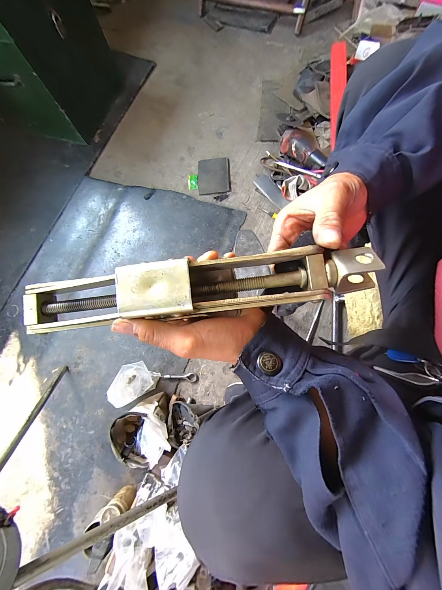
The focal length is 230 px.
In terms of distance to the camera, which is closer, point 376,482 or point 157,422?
point 376,482

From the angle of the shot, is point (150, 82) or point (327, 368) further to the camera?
point (150, 82)

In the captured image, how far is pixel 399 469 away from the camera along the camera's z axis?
5.90 inches

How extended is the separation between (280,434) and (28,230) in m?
0.940

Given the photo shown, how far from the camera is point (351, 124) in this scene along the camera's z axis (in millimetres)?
267

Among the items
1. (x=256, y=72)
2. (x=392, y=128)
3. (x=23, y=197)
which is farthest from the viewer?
(x=256, y=72)

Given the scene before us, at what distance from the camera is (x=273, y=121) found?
0.819 meters

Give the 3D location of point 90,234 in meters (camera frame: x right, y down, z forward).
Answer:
(-0.432, -0.200, 0.760)

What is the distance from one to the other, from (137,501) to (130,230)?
2.346 ft

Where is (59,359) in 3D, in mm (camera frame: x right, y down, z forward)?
(-454, 181, 643)

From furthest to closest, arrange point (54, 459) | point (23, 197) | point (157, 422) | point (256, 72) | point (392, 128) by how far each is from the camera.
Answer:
1. point (256, 72)
2. point (23, 197)
3. point (54, 459)
4. point (157, 422)
5. point (392, 128)

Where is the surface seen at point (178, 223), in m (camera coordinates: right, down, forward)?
(-0.144, -0.241, 0.771)

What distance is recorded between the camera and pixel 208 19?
86.2 centimetres

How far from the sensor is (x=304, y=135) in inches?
28.83

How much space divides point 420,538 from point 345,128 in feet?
1.205

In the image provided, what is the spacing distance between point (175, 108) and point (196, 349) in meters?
1.024

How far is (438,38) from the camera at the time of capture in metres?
0.224

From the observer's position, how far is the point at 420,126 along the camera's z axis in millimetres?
217

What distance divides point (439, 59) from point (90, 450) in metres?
0.889

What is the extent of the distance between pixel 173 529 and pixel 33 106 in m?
1.158

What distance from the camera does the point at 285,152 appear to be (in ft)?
2.525

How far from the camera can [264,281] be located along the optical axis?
0.660 feet

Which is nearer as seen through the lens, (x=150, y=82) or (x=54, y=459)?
(x=54, y=459)
